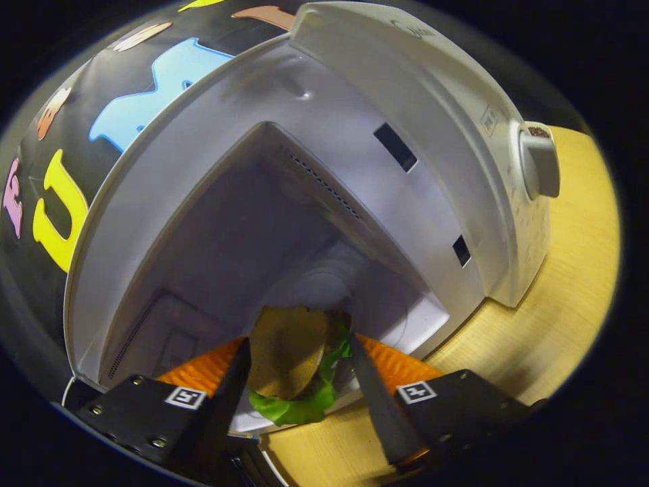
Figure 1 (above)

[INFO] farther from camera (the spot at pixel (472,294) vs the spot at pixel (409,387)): The spot at pixel (472,294)
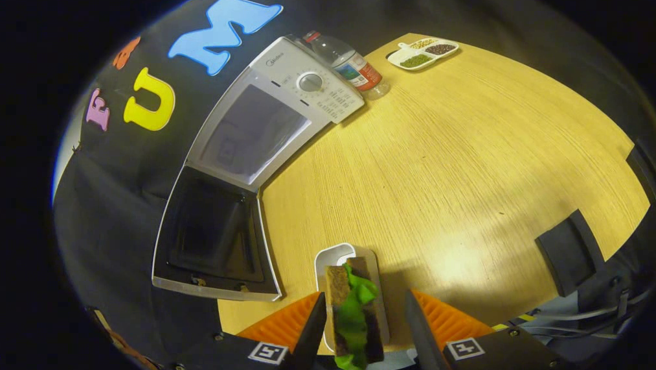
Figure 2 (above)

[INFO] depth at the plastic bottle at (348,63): 33 cm
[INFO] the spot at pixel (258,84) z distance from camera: 34 cm
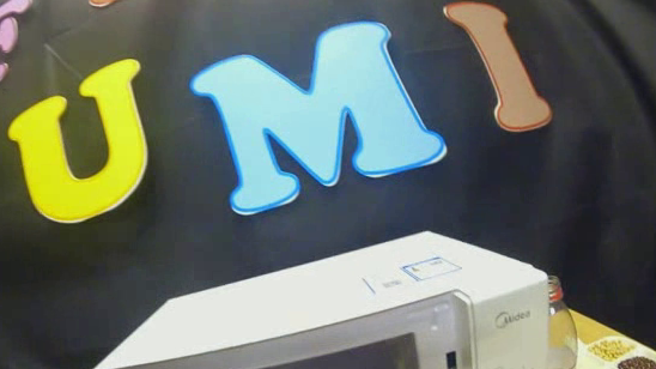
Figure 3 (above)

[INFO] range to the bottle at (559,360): 29 cm
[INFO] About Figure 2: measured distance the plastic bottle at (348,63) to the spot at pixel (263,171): 35 cm
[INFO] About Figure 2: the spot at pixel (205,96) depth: 62 cm
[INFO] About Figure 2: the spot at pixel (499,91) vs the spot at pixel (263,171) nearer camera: The spot at pixel (499,91)
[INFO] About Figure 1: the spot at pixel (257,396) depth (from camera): 12 cm
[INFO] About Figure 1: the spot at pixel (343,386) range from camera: 14 cm
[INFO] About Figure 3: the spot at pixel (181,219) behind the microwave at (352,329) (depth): 36 cm
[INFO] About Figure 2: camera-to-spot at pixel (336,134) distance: 43 cm
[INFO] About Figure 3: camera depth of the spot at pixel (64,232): 59 cm
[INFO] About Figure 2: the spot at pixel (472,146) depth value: 22 cm
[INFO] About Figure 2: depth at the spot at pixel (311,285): 31 cm
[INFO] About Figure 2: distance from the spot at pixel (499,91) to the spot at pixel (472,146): 13 cm
